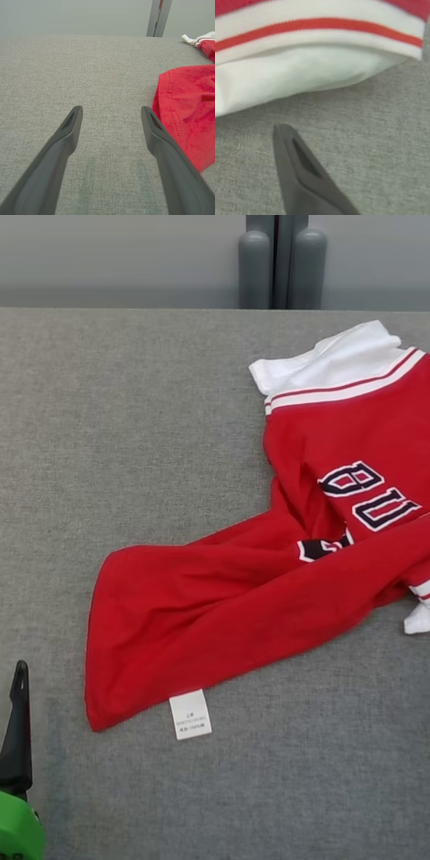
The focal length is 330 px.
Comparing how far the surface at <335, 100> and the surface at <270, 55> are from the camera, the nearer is the surface at <270, 55>.
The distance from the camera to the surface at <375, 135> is 15.0cm.
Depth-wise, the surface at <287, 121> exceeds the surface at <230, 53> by 2.7cm.
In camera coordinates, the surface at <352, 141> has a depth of 14.5cm.
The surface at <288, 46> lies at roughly 11.8cm from the camera.
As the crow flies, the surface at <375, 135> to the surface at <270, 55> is 5.7cm.
